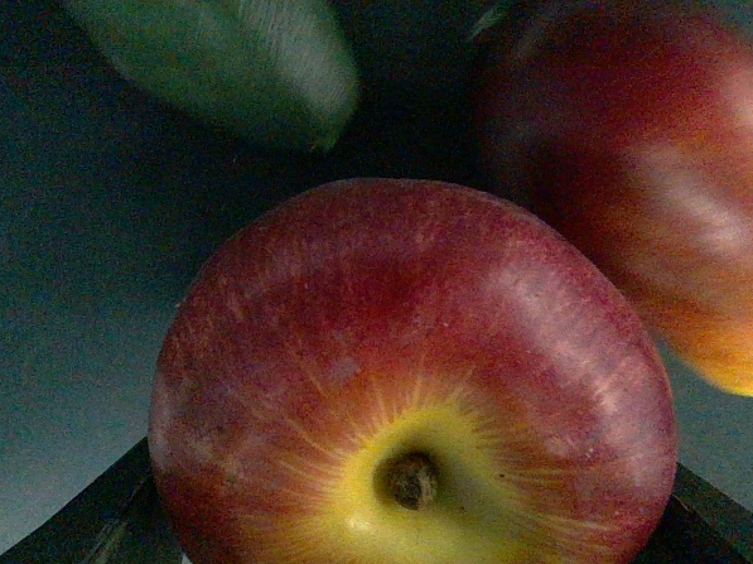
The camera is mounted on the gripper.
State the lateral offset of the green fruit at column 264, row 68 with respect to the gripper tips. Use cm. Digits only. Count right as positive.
-3
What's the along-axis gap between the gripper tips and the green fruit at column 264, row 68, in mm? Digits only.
51
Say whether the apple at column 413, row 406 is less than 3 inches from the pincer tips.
Yes
